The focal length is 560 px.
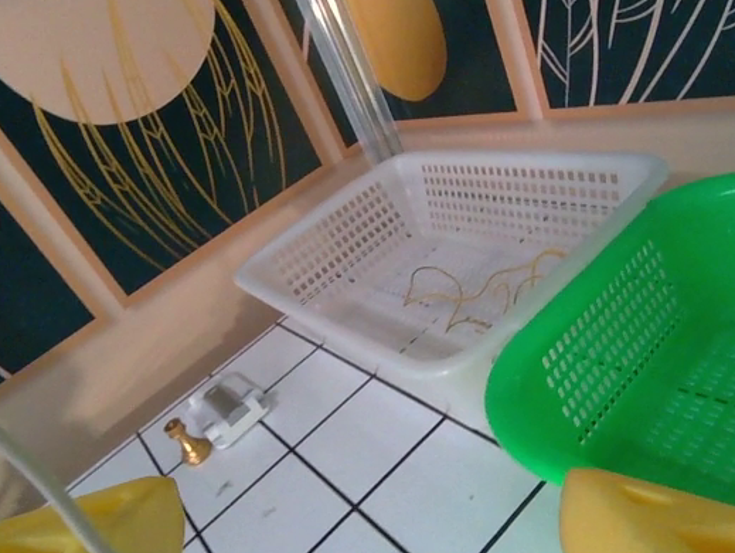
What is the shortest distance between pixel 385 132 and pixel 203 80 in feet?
0.836

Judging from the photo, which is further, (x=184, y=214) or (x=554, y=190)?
(x=184, y=214)

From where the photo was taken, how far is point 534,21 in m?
0.531

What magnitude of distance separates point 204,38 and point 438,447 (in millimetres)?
531

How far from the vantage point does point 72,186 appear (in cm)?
60.5

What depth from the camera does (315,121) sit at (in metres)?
0.755

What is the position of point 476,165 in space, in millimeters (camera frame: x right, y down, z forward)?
(111, -113, 578)

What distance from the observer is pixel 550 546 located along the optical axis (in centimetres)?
32.2

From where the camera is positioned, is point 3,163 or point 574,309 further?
point 3,163

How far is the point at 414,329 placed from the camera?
1.786 ft

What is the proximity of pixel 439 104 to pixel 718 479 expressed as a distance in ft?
1.689

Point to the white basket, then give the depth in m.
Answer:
(329, 251), 0.645 m

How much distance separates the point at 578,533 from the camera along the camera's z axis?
8.6 cm

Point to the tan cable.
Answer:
(463,298)

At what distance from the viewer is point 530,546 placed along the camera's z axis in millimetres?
327

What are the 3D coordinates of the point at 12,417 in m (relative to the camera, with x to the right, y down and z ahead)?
(-0.396, 0.157, 0.604)

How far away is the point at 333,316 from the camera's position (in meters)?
0.624

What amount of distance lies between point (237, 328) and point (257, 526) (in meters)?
0.352

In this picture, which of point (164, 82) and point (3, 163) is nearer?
point (3, 163)
